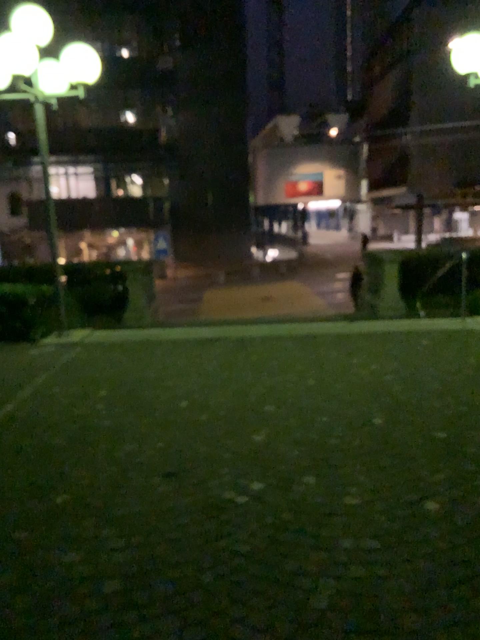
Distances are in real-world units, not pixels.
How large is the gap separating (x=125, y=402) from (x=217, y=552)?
2383 mm

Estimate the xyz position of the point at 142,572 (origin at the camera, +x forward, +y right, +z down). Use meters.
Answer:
(2.42, -0.43, 1.16)

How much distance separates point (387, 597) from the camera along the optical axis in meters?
2.20

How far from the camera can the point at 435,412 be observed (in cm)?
420

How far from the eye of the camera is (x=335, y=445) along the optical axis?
370cm

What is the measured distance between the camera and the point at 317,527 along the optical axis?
271cm

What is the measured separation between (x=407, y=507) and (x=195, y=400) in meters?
2.28

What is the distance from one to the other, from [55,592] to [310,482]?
1.49 meters

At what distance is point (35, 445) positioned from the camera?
12.7 ft

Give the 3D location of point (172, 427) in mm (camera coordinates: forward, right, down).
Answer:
(4121, -505, 870)

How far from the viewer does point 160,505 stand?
299 centimetres

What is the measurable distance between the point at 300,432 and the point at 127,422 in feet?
4.43

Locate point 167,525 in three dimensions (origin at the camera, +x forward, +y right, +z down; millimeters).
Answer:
(2783, -366, 1087)

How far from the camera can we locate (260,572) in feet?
7.81

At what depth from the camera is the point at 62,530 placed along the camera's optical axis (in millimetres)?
2783

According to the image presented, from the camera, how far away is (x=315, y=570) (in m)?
2.39
